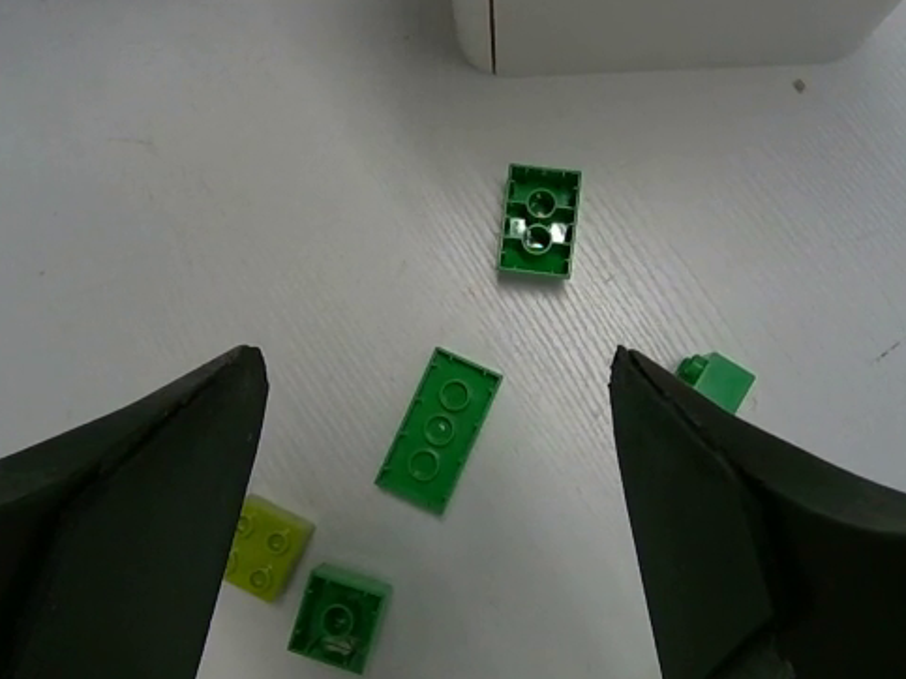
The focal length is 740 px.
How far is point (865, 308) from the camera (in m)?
0.322
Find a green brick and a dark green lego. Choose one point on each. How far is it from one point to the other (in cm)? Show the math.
Green brick: at (453, 400), depth ~ 32.0 cm
Dark green lego: at (344, 603), depth ~ 29.1 cm
Offset across the image ~ 8.7 cm
Depth offset = 32.0 - 29.1 = 2.9 cm
Distance = sqrt(offset across the image**2 + depth offset**2) = sqrt(8.7**2 + 2.9**2) = 9.2 cm
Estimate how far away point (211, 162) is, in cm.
35.1
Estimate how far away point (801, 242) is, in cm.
32.9
